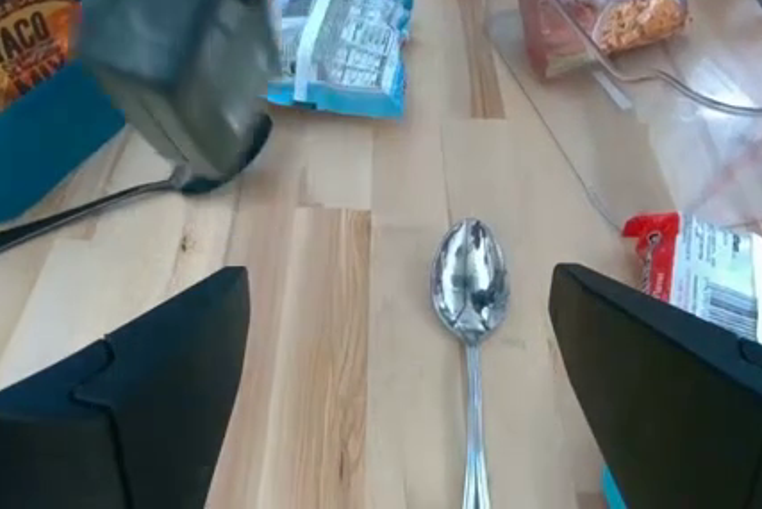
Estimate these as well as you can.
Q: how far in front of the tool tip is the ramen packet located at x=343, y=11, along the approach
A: Roughly 0.31 m
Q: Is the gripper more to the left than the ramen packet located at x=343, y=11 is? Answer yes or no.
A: No
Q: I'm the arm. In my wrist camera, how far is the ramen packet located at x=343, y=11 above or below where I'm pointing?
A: Up 0.04 m
